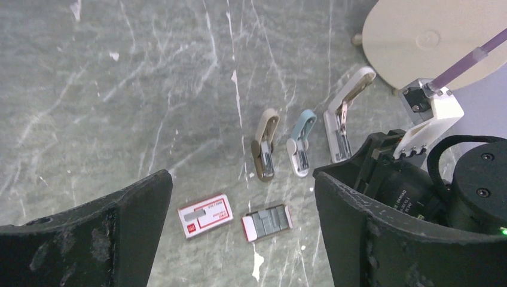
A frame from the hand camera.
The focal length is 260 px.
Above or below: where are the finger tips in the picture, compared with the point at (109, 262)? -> In the picture, the finger tips are above the point at (109, 262).
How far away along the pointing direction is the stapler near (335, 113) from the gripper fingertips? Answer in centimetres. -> Around 25.8 cm to go.
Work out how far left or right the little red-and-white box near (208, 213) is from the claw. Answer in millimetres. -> 54 mm left, more or less.
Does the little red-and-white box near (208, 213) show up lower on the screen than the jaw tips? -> Yes.
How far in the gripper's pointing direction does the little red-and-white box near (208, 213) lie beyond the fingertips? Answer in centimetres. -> 6.5 cm along the approach axis.
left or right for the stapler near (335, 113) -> Pretty sure it's right.
